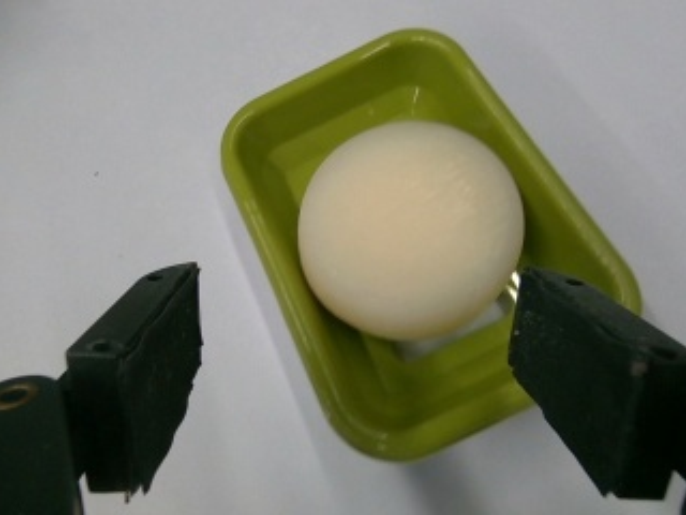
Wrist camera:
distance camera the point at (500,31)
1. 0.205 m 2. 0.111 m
1
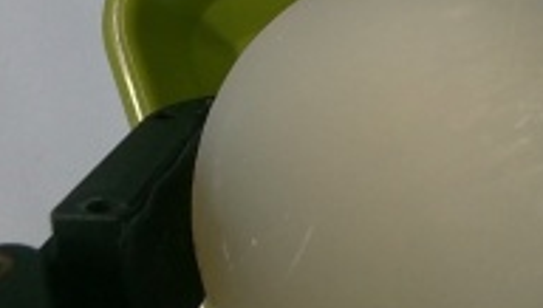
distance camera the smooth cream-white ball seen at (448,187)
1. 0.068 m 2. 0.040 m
1
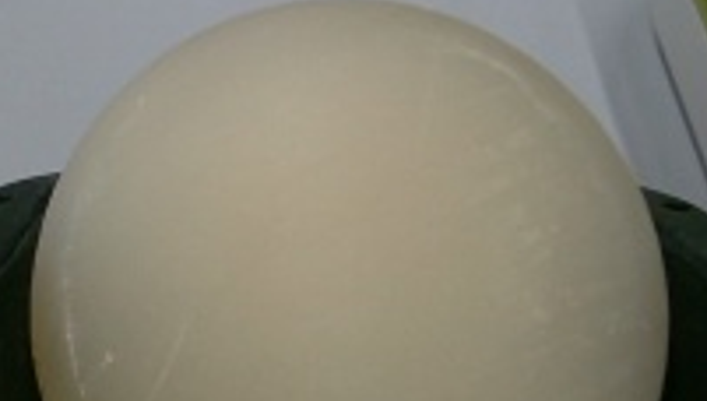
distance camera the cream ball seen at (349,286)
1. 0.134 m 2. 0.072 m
2
